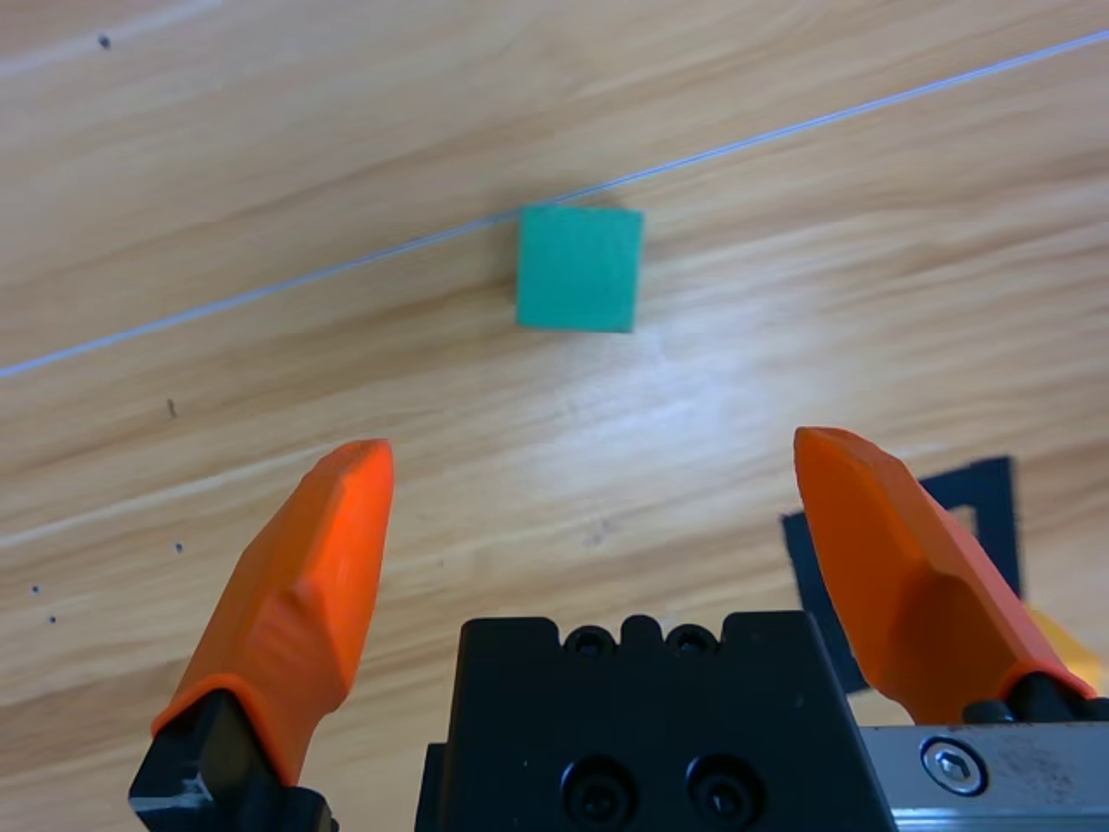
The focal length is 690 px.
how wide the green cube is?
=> 3.9 cm.
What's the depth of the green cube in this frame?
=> 22.3 cm.
